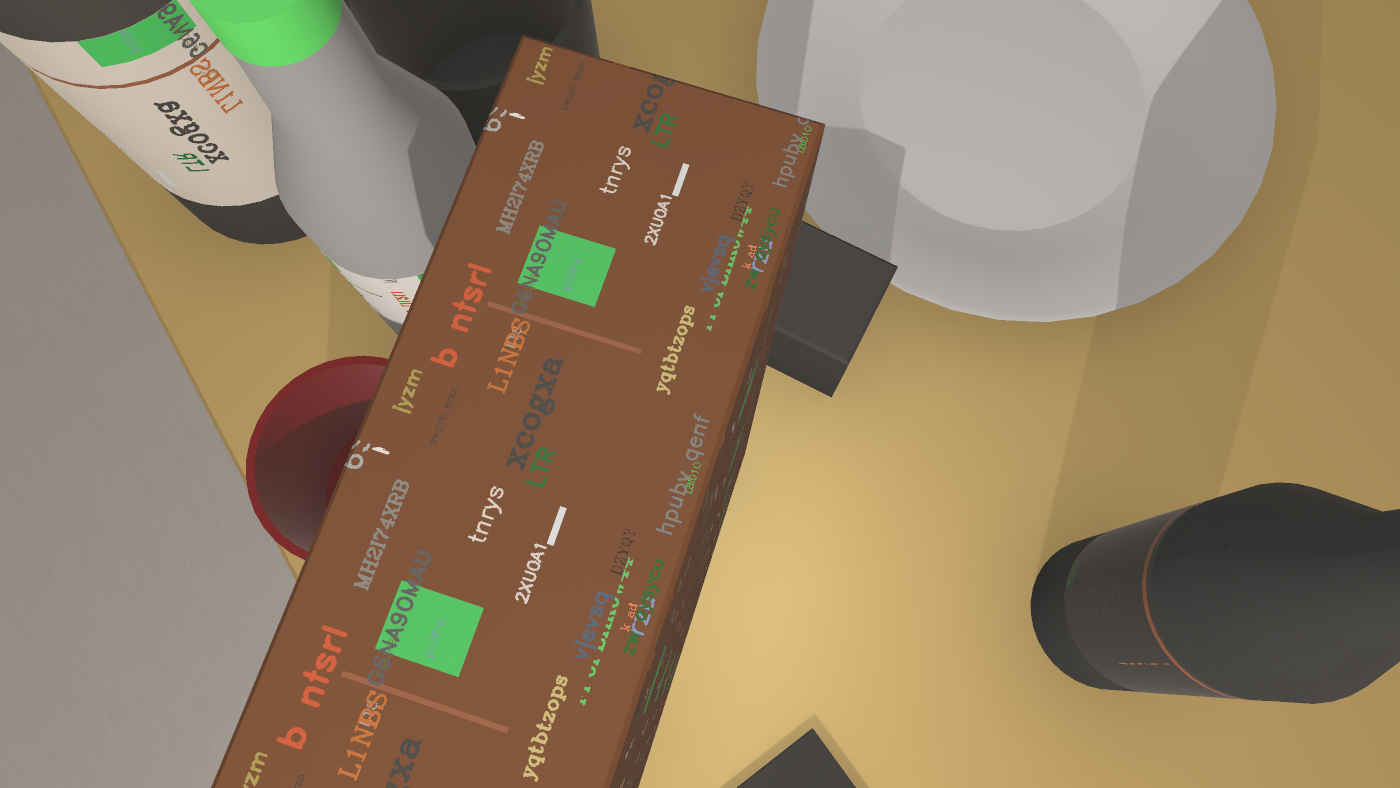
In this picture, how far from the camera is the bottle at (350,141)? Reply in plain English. Roughly 27.8 cm.
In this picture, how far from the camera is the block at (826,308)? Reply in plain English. Roughly 39.9 cm.
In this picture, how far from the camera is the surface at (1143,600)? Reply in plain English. Roughly 31.7 cm.
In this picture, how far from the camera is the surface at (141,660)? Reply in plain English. Roughly 115.7 cm.
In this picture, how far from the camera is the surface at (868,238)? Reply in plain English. Roughly 44.2 cm.
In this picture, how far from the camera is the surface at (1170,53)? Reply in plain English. Roughly 47.5 cm.
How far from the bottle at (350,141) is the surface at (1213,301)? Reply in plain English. Just about 36.3 cm.
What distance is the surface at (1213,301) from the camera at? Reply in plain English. Close to 45.6 cm.
